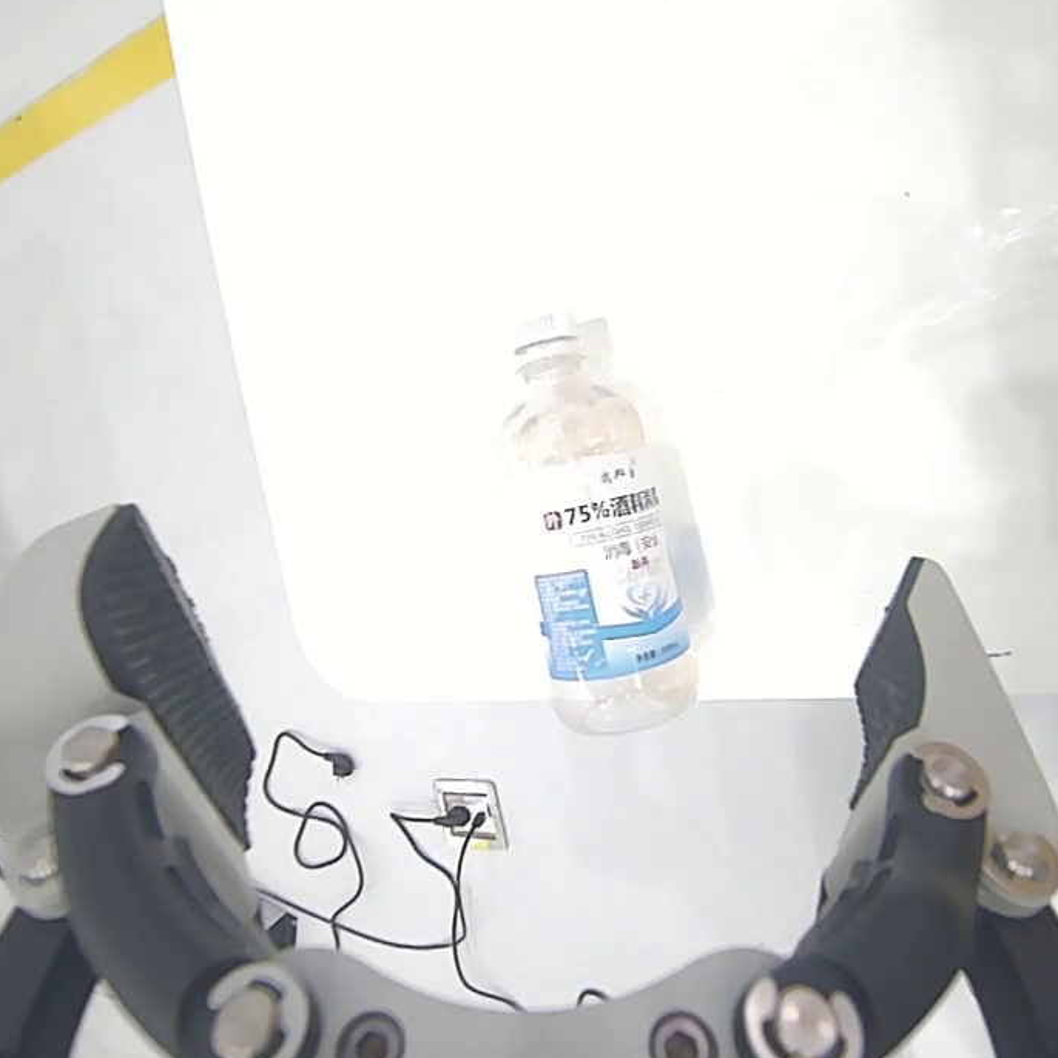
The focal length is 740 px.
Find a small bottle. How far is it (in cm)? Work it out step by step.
Location: (608, 599)
Edges: (562, 314), (633, 730)
Size in the image = sqrt((633 - 562)**2 + (730 - 314)**2) = 422 px
True size ~ 17.8 cm
Distance = focal length * true size / size in the image = 740 * 17.8 / 422 = 31.2 cm
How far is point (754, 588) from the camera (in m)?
0.34
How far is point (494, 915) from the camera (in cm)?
117.2
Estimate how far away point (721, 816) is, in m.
1.00
